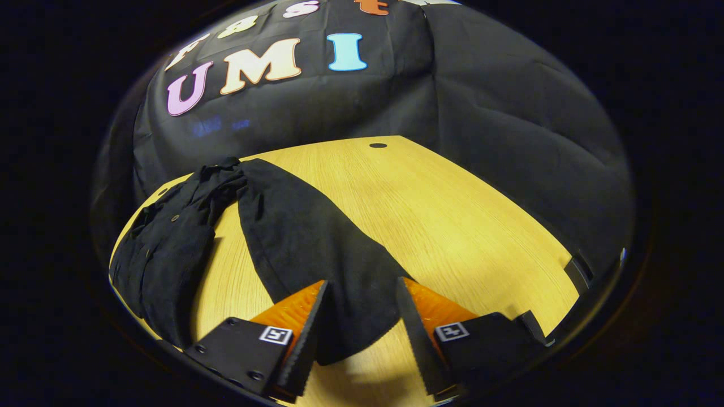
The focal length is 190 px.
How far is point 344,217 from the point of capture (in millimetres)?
219

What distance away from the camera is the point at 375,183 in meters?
0.286

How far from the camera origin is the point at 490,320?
63mm

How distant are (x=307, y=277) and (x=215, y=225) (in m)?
0.190

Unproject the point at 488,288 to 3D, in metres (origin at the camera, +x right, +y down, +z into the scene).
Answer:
(0.120, 0.070, 0.128)

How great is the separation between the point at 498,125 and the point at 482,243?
64.7cm

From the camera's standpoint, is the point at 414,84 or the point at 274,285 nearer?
the point at 274,285

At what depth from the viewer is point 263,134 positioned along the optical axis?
62.4cm

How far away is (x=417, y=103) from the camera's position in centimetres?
68.0

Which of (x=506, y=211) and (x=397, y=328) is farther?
(x=506, y=211)

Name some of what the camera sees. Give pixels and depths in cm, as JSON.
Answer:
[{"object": "yellow wooden table", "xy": [452, 226], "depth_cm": 19.9}]

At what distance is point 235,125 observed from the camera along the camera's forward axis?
21.72 inches

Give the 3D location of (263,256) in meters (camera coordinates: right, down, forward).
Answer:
(-0.098, 0.042, 0.174)

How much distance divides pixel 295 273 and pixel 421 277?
0.114 m

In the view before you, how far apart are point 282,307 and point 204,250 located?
6.13 inches

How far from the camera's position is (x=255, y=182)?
0.969 ft

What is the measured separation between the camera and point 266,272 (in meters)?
0.158

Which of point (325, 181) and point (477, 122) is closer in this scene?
point (325, 181)
